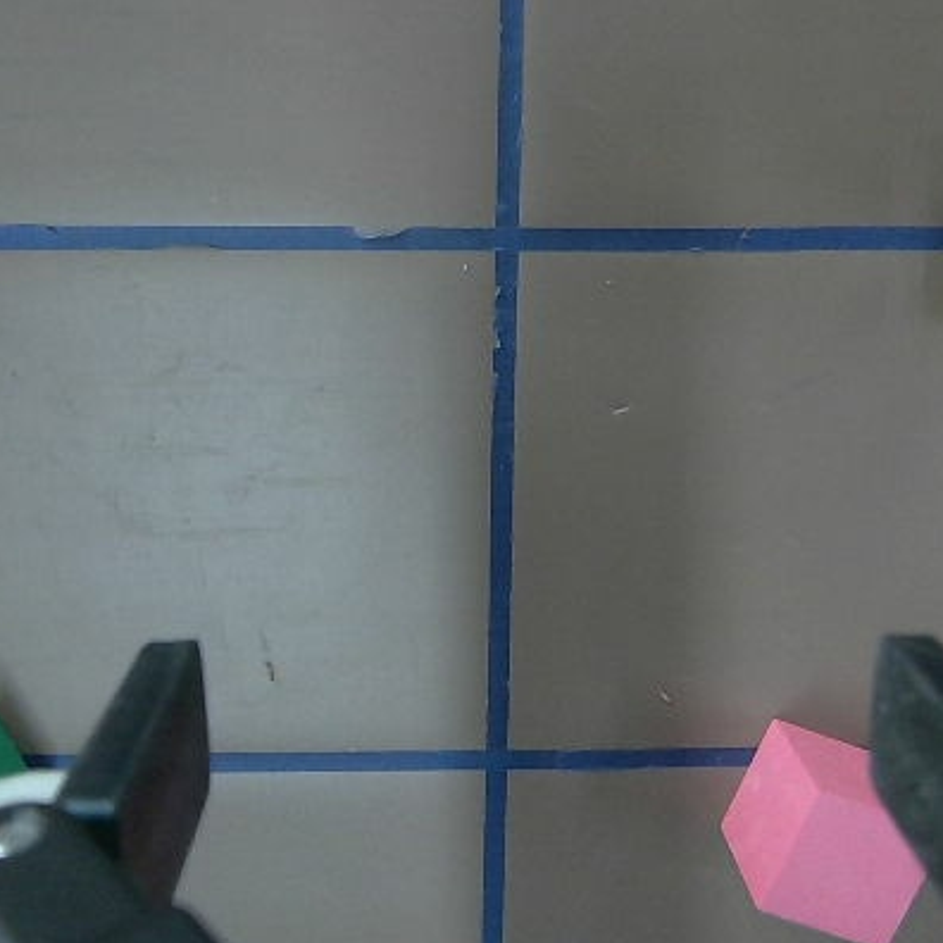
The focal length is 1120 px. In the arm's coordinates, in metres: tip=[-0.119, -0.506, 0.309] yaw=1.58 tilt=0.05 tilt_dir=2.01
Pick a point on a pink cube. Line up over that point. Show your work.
Pink cube: pixel (822, 853)
Going straight down, the gripper lands at: (467, 344)
Gap right in the image ≈ 0.139 m
Gap up in the image ≈ -0.200 m
Image right, in the arm's axes = (cos(yaw), sin(yaw)) = (cos(1.58), sin(1.58)) = (-0.009, 1.000)
Image up, in the arm's axes = (-sin(yaw), cos(yaw)) = (-1.000, -0.009)
Move = gap right × image right + gap up × image up = 0.139 × (-0.009, 1.000) + (-0.200) × (-1.000, -0.009) = (0.199, 0.141) m
Goal = tip + move = (-0.119, -0.506) + (0.199, 0.141) = (0.080, -0.365) m
Distance to move = √(0.199² + 0.141²) = 0.244 m
Lined up before moving (within 0.02 m)? 0.244 ≥ 0.02, so no
